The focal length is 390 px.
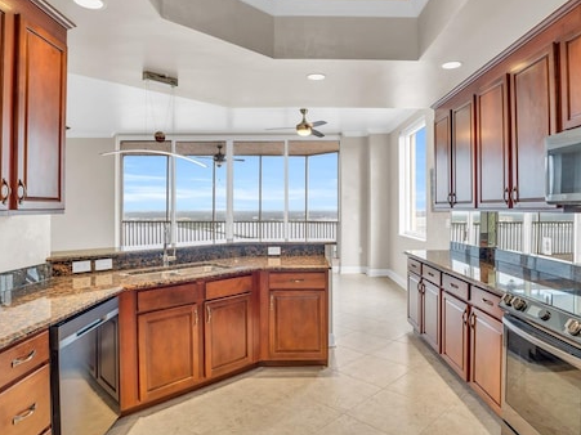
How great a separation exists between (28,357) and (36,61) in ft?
5.14

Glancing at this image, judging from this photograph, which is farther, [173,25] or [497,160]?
[497,160]

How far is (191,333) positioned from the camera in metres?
3.02

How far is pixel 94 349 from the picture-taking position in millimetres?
2397

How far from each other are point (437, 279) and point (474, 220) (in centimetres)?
83

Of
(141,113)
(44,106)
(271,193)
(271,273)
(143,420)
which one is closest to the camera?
(44,106)

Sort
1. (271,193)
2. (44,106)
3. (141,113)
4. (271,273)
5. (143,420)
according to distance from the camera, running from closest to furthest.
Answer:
(44,106), (143,420), (271,273), (141,113), (271,193)

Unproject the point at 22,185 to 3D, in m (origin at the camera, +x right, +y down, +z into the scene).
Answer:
(-1.42, -0.17, 2.16)

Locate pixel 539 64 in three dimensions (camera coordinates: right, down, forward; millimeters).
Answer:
(1605, -985, 2382)

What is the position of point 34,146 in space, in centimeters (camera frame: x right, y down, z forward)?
(-142, -40, 225)

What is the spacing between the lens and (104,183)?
27.6 ft

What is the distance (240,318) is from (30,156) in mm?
1927

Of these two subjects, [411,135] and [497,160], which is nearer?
[497,160]

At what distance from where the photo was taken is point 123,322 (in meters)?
2.70

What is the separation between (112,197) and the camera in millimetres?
8382

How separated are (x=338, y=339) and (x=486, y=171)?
7.69 feet

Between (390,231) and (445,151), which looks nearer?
(445,151)

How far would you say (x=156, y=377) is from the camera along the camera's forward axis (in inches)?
114

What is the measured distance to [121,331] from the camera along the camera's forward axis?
8.85 ft

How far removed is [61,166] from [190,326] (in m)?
1.41

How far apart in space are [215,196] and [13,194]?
6.33 metres

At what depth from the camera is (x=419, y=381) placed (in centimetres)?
321

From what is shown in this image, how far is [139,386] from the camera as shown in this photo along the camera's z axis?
2.82m
